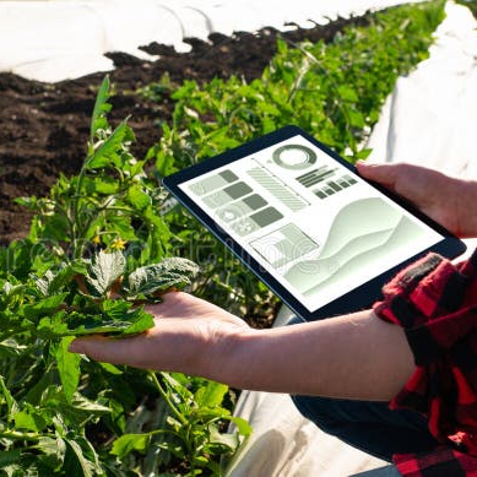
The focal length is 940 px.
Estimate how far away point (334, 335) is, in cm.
59.0
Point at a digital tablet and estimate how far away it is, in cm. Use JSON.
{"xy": [309, 222], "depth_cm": 79.8}
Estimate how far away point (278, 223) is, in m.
0.785
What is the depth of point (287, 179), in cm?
84.0
